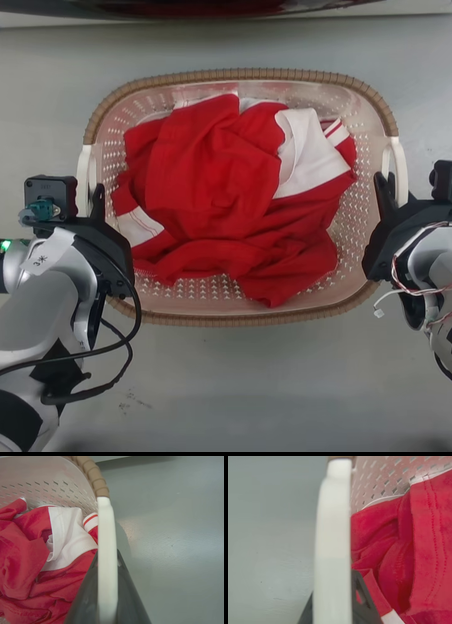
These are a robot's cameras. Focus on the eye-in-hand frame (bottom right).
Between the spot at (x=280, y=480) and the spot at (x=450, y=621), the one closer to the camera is the spot at (x=450, y=621).
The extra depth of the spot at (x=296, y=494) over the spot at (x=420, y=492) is 0.092 metres.
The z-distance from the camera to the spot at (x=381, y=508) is 0.174 metres.
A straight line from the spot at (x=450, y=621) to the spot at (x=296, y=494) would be 0.195 metres long.
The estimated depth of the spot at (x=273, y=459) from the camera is 0.257 metres.
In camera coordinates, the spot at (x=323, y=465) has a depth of 0.257 metres.
